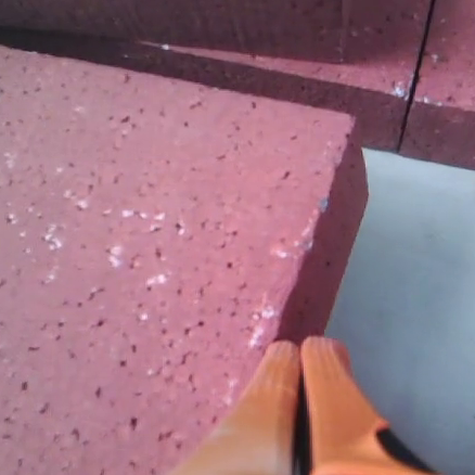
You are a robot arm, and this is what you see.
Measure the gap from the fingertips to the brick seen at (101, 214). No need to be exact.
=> 6 cm
